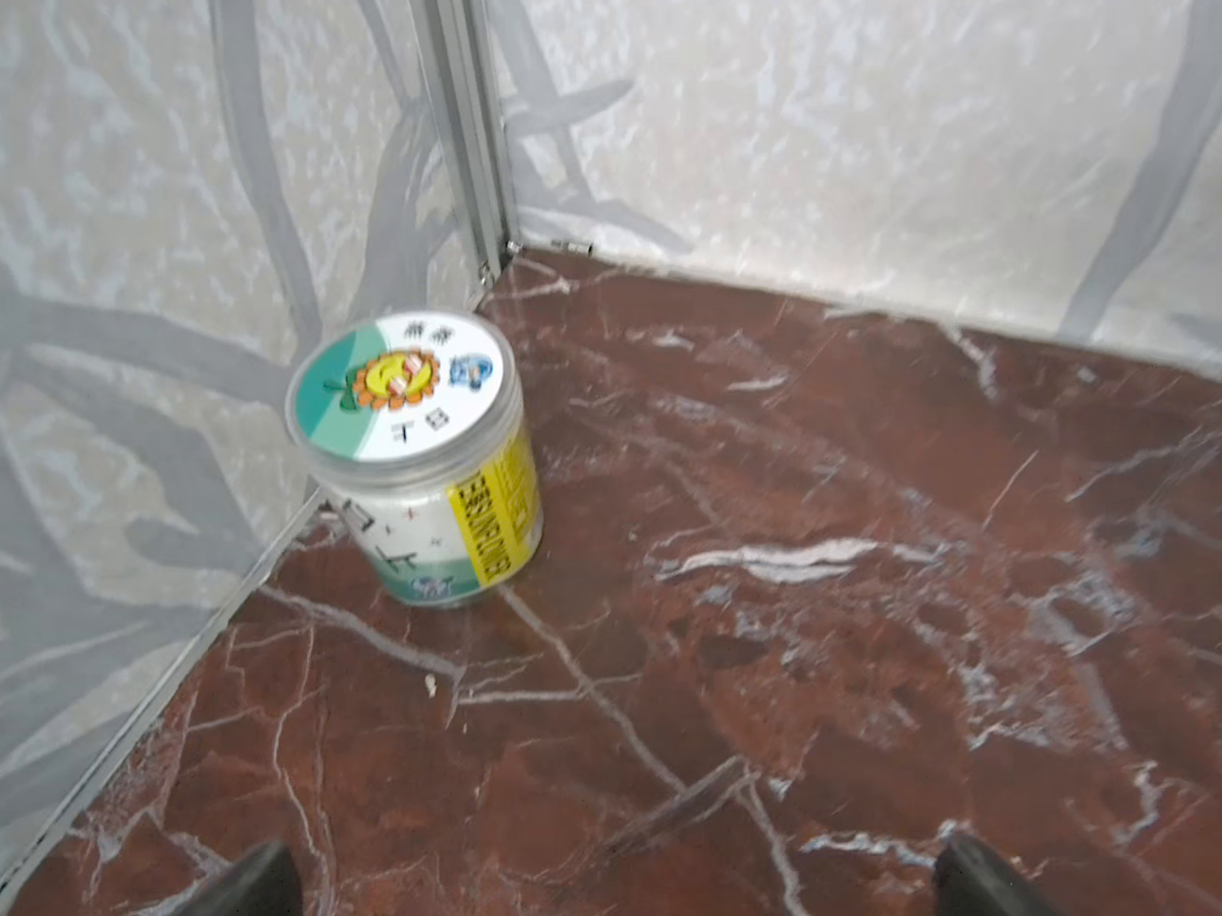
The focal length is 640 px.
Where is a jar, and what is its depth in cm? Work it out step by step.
Location: (412, 456)
Edge pixels: (331, 505), (522, 406)
Span in pixels = √((522 - 331)² + (505 - 406)²) = 215 px
Actual span ≈ 7.6 cm
Distance from the camera = focal length × actual span / span in pixels = 640 × 7.6 / 215 = 22.6 cm
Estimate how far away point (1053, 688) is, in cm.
24.6
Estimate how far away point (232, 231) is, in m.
0.299
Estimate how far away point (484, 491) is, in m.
0.240
